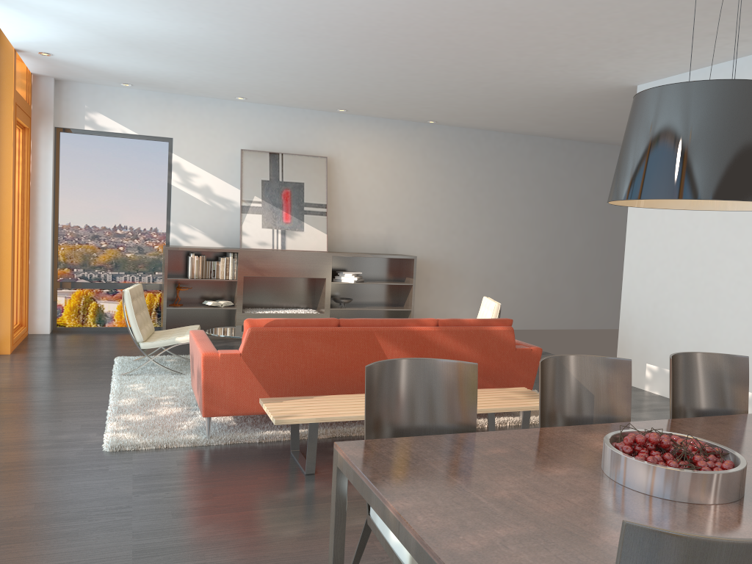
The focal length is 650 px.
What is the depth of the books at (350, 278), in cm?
907.7
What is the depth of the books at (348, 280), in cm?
908.0
